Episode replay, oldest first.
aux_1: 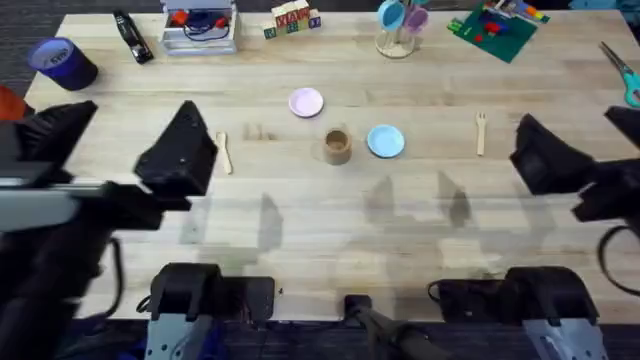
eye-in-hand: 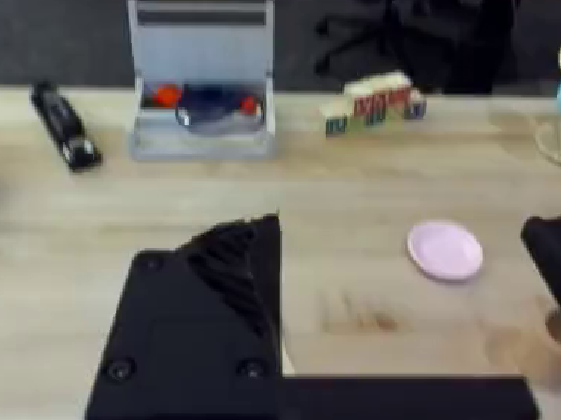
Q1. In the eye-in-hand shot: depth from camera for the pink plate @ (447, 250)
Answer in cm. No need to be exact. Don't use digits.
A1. Fifty-eight centimetres

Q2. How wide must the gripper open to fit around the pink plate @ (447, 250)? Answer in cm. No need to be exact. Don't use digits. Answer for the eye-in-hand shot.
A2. Eight centimetres

